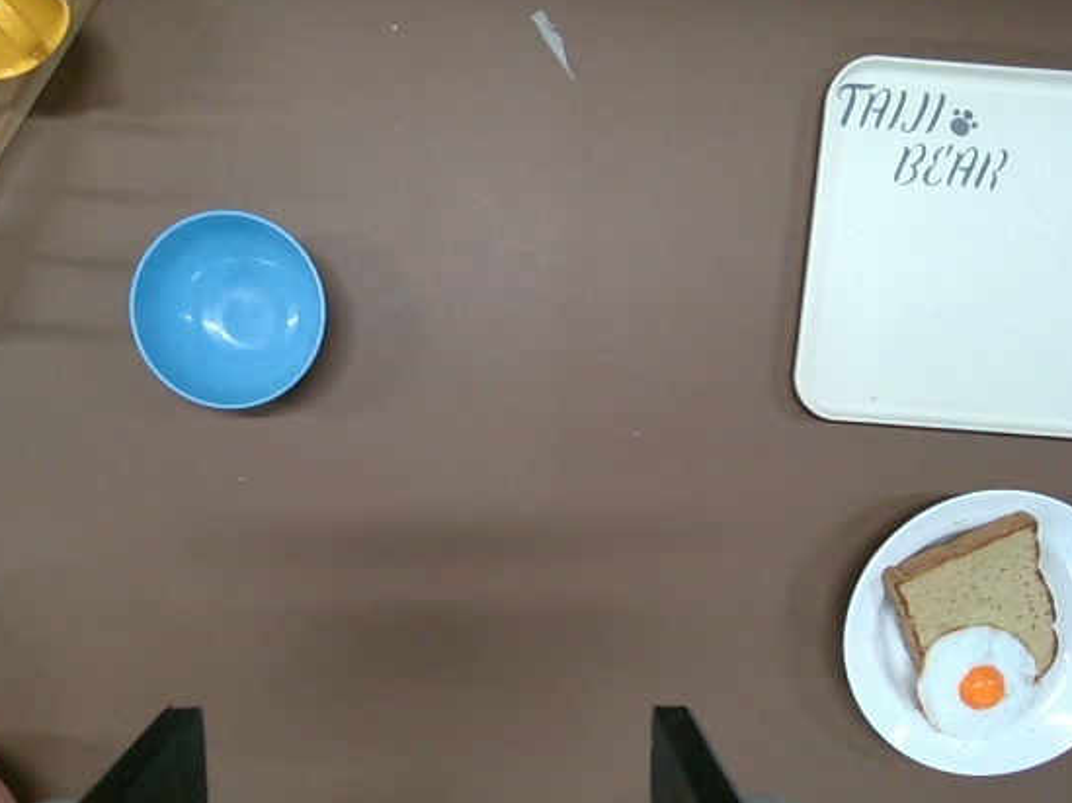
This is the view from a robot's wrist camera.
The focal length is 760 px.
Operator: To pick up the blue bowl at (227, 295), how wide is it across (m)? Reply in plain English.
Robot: In reality, the blue bowl at (227, 295) is 0.134 m wide.
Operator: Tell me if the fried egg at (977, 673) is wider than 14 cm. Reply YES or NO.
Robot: NO
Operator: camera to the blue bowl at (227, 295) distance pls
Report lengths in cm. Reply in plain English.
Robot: From where the picture was taken, the blue bowl at (227, 295) is about 56.2 cm away.
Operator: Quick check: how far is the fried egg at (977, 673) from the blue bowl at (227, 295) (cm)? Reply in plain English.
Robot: The fried egg at (977, 673) and the blue bowl at (227, 295) sit about 62.4 cm from each other.
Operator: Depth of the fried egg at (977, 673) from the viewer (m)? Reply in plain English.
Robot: The fried egg at (977, 673) appears at a camera distance of 0.556 m.
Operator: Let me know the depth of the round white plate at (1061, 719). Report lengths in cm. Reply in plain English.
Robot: The depth of the round white plate at (1061, 719) is 56.9 cm.
